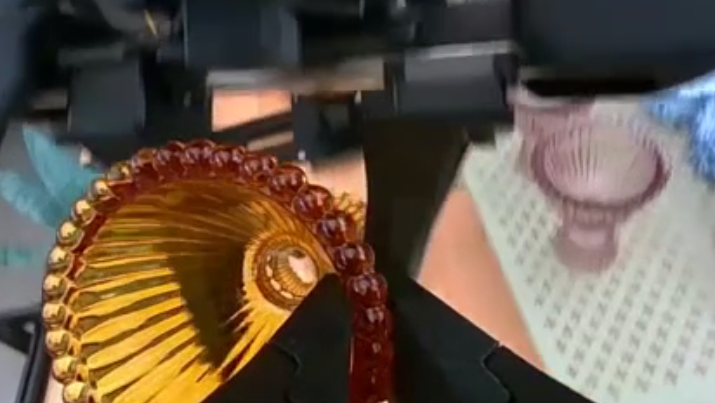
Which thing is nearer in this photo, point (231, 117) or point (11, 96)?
point (11, 96)

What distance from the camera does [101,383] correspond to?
0.110 metres

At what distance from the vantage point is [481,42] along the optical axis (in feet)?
0.404

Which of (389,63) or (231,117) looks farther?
(231,117)

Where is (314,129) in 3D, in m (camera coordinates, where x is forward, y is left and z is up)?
(0.669, 0.052, 0.086)

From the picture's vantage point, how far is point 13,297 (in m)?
1.766

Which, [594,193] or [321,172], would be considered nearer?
[594,193]

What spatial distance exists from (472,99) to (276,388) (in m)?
0.078

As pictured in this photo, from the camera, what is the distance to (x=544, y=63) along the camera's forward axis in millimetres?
101

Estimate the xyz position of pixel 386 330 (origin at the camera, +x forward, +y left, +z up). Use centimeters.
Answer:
(9.0, -0.4, -2.0)

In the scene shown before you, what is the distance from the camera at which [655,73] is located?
0.333ft

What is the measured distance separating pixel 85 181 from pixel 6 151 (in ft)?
7.254

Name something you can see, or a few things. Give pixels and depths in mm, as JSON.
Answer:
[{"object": "amber candle stick holder", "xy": [200, 299], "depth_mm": 126}]

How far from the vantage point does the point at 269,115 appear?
2.374 ft

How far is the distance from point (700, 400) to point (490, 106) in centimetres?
28.3

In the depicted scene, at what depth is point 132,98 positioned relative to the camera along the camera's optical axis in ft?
0.442

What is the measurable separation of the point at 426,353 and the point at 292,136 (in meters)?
0.616

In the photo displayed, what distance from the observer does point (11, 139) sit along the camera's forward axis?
7.573ft
